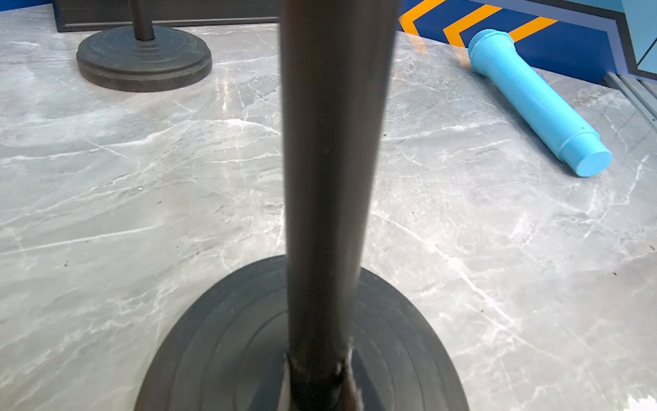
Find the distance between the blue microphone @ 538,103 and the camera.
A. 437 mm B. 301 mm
B
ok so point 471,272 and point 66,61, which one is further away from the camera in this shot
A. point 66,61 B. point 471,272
A
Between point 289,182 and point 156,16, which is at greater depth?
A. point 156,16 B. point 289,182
A
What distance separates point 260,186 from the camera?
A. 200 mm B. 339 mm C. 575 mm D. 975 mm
A
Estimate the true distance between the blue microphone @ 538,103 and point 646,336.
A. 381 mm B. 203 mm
B
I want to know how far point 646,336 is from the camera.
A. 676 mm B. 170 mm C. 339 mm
B
